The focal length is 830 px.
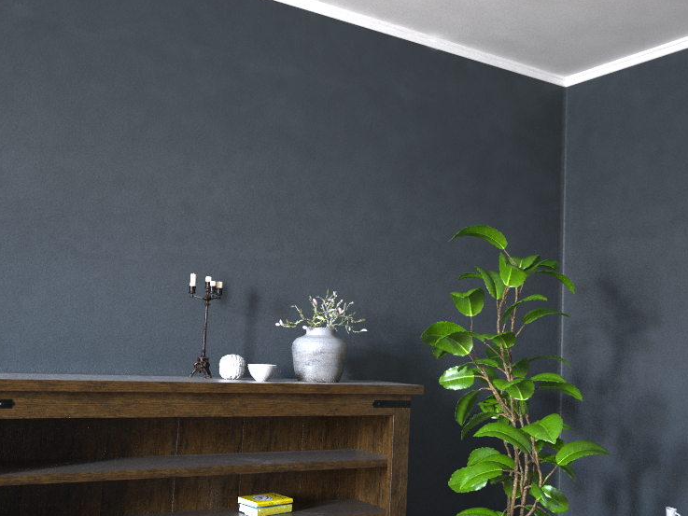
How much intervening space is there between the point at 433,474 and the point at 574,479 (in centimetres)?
102

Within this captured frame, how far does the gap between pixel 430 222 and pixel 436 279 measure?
30 centimetres

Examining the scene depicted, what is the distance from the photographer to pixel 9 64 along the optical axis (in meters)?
3.33

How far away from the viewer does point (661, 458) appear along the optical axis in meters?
4.10

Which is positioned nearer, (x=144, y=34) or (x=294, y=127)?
(x=144, y=34)

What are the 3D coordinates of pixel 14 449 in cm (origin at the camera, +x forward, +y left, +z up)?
(320, 124, -72)

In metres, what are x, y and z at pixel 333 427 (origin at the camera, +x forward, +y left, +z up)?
(3.91, 0.05, -0.80)

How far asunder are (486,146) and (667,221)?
3.45 ft

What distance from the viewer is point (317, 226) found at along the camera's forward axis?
3.99 meters

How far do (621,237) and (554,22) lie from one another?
1219mm

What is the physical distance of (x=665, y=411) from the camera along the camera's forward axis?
411 centimetres

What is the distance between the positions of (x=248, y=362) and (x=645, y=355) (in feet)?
6.76

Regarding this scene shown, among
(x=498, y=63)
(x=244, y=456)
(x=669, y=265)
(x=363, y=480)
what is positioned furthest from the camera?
(x=498, y=63)

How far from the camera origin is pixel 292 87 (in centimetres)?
397

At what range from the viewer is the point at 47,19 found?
3411 mm

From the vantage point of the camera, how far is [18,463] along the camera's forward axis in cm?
314

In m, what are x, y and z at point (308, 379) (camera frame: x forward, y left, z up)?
(3.56, 0.15, -0.52)

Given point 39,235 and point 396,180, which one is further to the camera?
point 396,180

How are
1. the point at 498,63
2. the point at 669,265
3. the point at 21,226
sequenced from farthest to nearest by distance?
1. the point at 498,63
2. the point at 669,265
3. the point at 21,226

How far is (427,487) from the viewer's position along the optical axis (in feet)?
13.8

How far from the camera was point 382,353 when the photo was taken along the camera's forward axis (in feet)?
13.5

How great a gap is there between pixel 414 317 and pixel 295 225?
2.66ft

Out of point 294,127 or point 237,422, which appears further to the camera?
point 294,127
